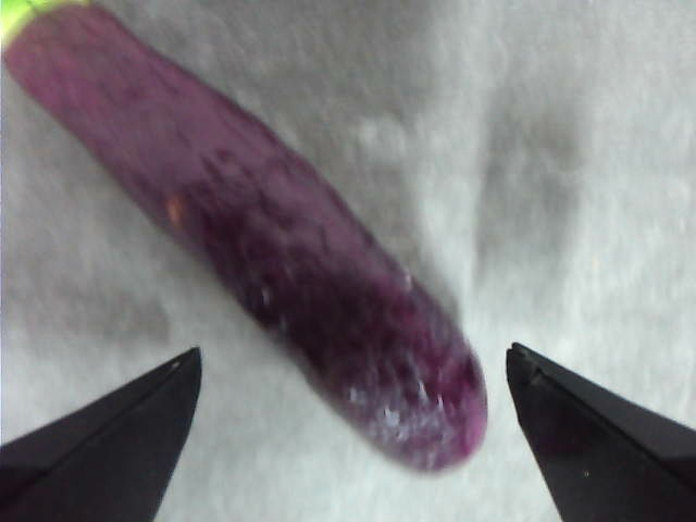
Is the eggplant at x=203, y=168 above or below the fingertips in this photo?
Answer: above
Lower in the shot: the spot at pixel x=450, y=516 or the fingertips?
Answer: the spot at pixel x=450, y=516
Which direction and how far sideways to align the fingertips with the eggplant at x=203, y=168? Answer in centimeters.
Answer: left: 3.6 centimeters
